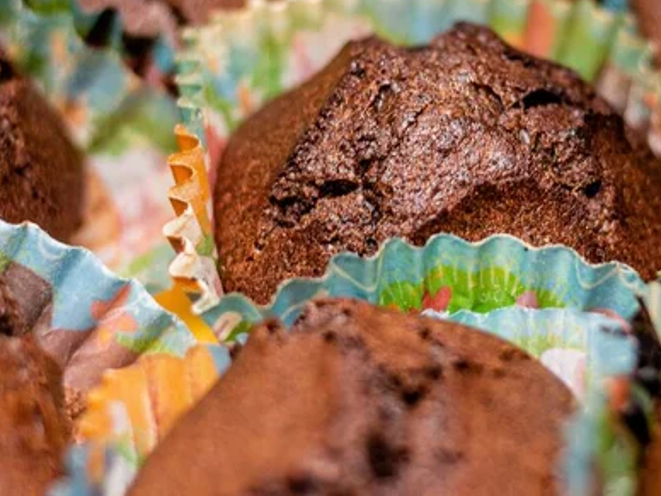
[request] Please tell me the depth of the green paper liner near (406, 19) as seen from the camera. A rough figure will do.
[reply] That's 253 mm.
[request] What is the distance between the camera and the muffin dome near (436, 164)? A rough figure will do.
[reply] It's roughly 209 mm from the lens.
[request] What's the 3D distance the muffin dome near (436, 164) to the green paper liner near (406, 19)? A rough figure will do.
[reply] 49 mm or so.
